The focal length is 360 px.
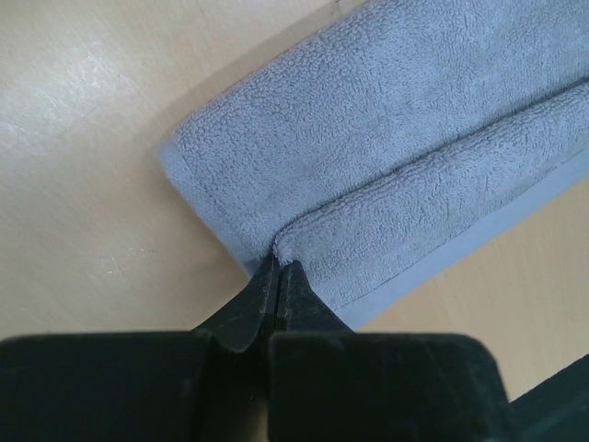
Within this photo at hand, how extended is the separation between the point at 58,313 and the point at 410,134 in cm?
16.4

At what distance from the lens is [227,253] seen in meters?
0.16

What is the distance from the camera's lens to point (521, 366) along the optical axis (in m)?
0.25

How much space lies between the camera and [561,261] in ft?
0.72

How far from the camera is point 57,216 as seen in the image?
13.3cm

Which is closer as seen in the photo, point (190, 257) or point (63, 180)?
point (63, 180)

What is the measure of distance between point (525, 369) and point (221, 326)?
0.27 metres

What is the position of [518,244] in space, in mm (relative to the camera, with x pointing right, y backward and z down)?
(127, -204, 10)

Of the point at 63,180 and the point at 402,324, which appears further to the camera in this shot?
the point at 402,324

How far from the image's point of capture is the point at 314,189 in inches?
5.82

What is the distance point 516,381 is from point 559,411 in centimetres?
6.0

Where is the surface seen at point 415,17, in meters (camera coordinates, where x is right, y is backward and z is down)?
(0.043, -0.130, -0.076)

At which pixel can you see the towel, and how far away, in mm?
(396, 167), 155 mm

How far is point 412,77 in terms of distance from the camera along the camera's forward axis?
0.456 ft

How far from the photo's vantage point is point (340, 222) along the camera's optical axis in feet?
0.49

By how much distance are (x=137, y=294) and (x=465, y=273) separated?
0.17 m

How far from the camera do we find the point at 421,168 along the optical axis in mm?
152

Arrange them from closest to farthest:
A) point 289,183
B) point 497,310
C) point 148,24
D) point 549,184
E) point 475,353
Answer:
1. point 475,353
2. point 148,24
3. point 289,183
4. point 549,184
5. point 497,310
